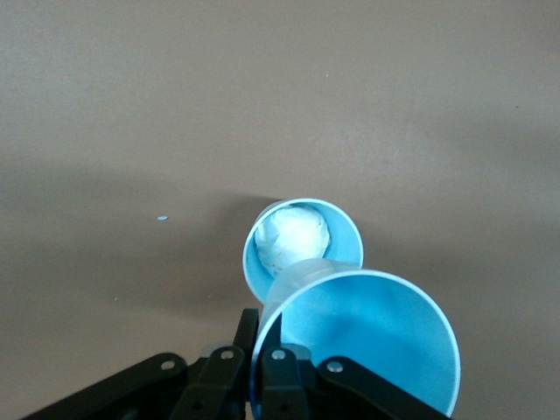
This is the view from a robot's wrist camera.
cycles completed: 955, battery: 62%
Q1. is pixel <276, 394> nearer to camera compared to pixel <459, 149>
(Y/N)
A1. Y.

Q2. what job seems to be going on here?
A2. a cup is being handled right by another one, maybe to stack them or tip something across.

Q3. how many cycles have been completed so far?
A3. 955 cycles have been completed.

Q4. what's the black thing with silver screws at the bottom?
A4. a gripper

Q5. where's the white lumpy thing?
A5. it's inside the blue cup at the back.

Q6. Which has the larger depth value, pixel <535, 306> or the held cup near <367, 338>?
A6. Pixel <535, 306>.

